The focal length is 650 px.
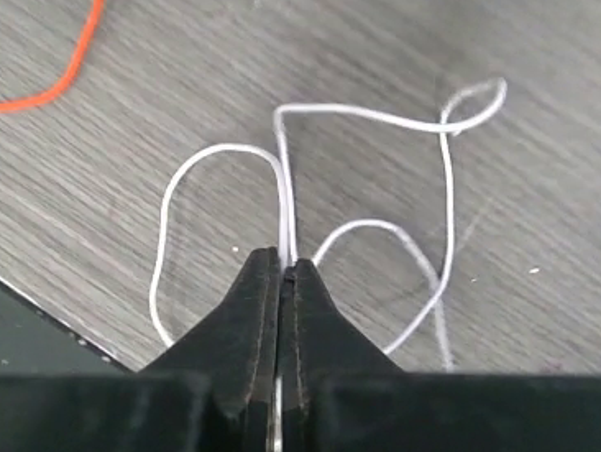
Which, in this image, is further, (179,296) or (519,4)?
(179,296)

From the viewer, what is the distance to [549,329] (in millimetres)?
202

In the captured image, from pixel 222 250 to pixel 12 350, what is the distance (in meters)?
0.085

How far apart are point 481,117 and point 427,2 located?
37mm

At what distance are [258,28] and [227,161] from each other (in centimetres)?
4.1

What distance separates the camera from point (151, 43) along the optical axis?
19.2cm

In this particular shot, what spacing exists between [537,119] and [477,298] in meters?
0.058

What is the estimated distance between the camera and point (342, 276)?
8.06 inches

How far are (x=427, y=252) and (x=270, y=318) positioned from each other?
4.14 inches

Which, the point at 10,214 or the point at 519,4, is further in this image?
the point at 10,214

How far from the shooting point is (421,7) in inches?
7.13

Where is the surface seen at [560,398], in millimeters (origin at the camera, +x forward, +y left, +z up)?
(34, -14, -9)

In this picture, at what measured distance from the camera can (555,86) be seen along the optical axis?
183 millimetres

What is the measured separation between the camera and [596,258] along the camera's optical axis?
0.639ft

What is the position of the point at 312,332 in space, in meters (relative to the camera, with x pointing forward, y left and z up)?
(0.098, -0.002, -0.016)

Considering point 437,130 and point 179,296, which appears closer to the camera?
point 437,130

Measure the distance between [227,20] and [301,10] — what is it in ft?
0.073

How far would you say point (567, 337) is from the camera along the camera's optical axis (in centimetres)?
20.2

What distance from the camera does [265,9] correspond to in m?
0.186

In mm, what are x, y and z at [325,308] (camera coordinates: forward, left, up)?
(110, -4, -14)

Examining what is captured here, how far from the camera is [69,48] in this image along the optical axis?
7.66 inches
